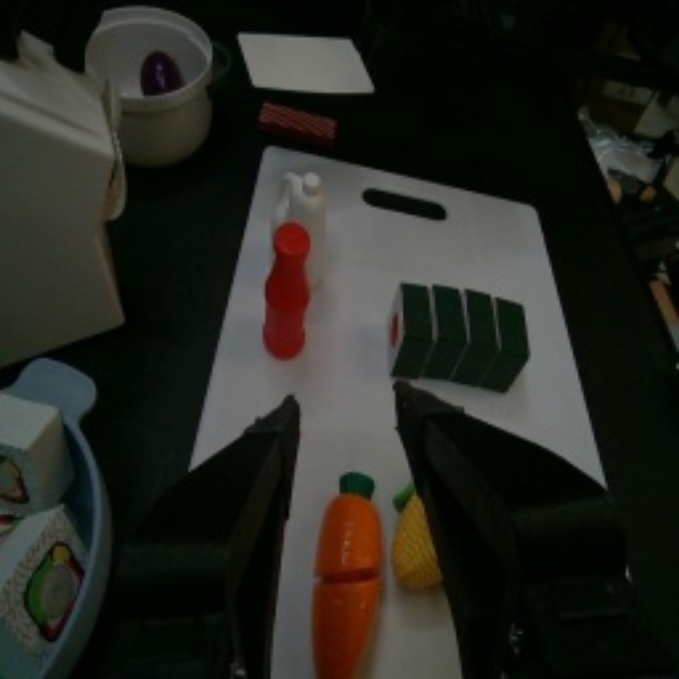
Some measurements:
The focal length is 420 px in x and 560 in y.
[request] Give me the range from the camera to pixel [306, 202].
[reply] 295 mm
